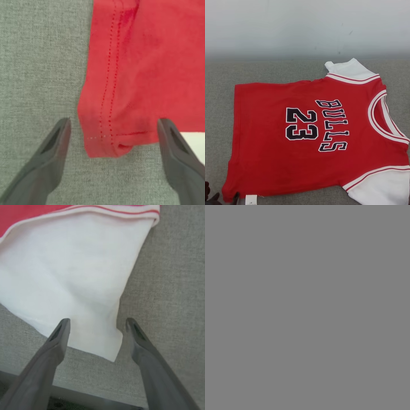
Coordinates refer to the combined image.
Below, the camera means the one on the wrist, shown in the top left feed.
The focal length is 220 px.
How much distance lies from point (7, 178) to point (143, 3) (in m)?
0.124

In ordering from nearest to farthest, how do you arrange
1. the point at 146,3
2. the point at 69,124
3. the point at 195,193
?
the point at 195,193
the point at 69,124
the point at 146,3

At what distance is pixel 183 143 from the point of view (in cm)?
8.5

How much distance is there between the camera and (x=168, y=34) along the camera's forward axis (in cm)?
12.5

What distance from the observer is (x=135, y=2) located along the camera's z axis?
127 millimetres

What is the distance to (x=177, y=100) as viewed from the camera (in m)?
0.125

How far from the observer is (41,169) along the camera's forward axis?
0.245 feet

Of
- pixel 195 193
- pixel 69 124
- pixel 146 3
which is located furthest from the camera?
pixel 146 3

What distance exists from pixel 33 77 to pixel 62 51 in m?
0.022

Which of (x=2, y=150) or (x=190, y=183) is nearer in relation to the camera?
(x=190, y=183)

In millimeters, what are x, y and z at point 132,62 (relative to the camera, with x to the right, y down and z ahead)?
(16, -22, 120)

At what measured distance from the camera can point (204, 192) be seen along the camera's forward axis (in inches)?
2.62

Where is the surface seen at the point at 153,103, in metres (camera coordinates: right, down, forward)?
(0.028, 0.000, 0.121)

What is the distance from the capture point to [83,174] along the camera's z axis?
0.396 feet

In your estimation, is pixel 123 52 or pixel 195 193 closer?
pixel 195 193

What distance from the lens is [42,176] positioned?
0.243 feet

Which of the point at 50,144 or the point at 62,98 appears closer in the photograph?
the point at 50,144

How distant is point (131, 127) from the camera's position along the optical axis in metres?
0.115

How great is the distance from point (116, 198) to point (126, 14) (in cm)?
10.5

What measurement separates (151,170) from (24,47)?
10.1cm

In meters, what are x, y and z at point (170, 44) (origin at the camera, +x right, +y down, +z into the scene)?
(0.039, -0.034, 0.125)

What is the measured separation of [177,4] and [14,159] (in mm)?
132

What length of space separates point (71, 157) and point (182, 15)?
0.355ft
